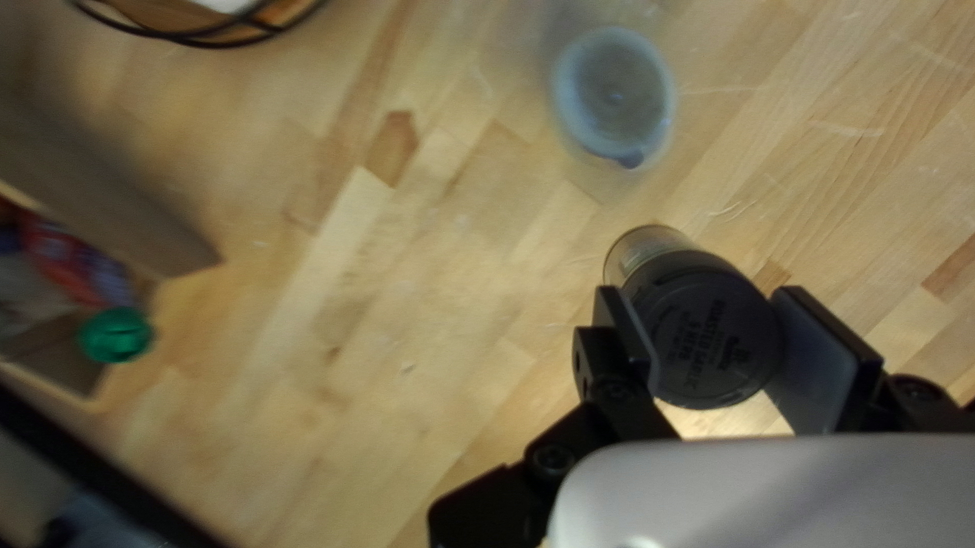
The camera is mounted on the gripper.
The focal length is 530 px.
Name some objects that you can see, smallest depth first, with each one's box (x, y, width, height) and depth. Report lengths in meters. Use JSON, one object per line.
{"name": "clear plastic container", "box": [550, 26, 126, 144], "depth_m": 0.181}
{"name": "green bottle cap", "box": [78, 307, 75, 56], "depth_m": 0.283}
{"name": "red plastic package", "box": [18, 210, 93, 99], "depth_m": 0.306}

